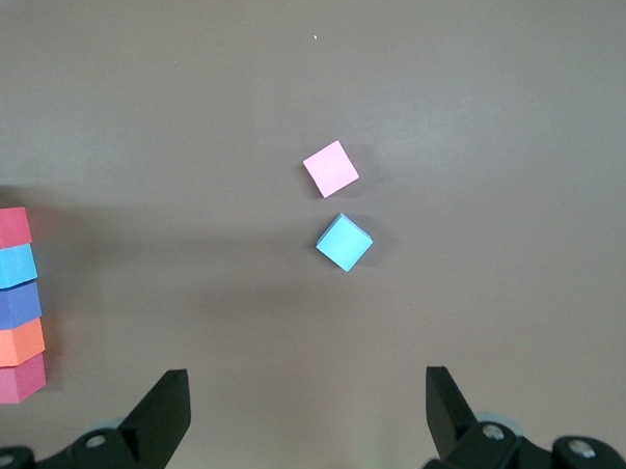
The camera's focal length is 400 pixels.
Work out how far the gripper fingertips are from the blue block at (x=345, y=242). In mm, please. Answer in a sentence.
Answer:
I'd put it at 432 millimeters.
Report fingertip-to-pink block at (x=330, y=169) range. In mm, please. Tell me briefly.
Answer:
Around 439 millimeters to the pink block at (x=330, y=169).
